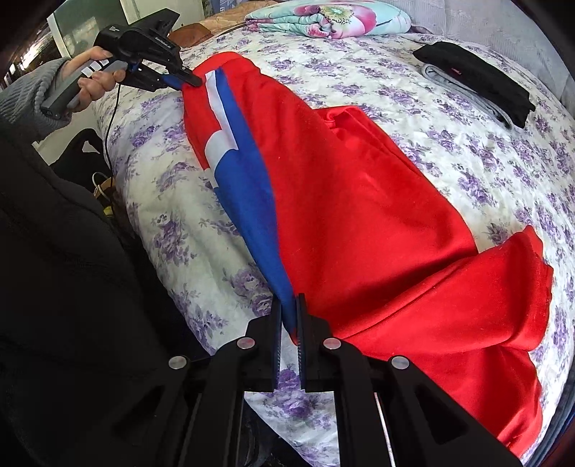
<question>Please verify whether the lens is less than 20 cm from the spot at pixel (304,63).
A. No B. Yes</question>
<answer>A</answer>
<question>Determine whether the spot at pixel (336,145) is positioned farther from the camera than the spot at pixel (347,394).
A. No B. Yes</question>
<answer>B</answer>
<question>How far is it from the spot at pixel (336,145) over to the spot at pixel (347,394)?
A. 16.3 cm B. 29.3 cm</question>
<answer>A</answer>
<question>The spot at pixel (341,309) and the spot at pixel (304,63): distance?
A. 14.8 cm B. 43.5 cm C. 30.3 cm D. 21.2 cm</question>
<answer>B</answer>
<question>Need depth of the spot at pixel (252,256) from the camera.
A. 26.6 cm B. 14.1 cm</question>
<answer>B</answer>
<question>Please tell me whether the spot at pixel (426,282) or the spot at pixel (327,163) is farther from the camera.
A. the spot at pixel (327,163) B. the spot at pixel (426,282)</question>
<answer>A</answer>
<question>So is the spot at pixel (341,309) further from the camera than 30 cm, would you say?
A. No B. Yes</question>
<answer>A</answer>
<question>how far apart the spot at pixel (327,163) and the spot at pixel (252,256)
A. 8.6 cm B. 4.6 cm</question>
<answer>A</answer>
